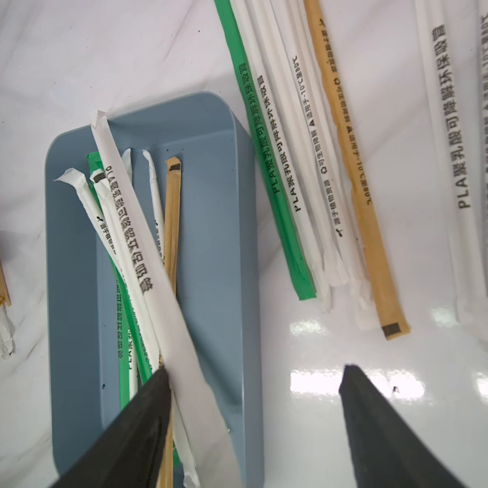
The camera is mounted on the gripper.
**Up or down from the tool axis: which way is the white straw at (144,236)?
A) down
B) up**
B)

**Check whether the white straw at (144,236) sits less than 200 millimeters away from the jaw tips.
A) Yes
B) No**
A)

